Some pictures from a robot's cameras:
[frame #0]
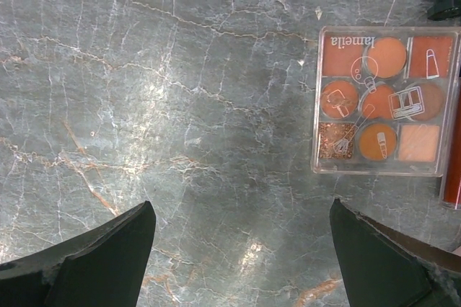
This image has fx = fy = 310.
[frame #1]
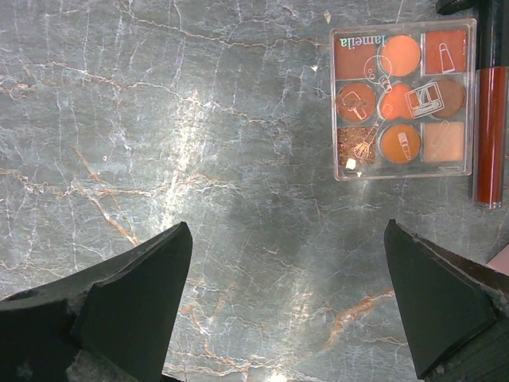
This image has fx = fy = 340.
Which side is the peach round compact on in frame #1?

right

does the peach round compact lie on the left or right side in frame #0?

right

